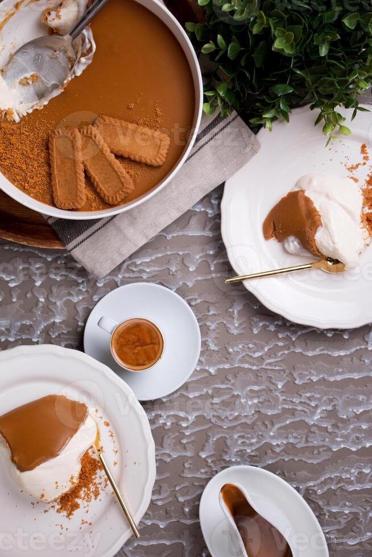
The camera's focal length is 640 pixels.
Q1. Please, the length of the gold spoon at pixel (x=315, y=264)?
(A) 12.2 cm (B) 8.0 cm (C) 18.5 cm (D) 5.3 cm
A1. A

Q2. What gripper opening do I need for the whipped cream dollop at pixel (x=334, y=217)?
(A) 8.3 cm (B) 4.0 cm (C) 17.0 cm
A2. A

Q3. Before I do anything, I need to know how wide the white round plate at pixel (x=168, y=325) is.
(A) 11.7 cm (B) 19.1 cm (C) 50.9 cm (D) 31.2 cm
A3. A

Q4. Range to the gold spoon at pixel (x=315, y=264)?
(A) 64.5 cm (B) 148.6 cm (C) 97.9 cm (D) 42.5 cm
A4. A

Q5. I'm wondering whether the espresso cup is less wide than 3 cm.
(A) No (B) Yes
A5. A

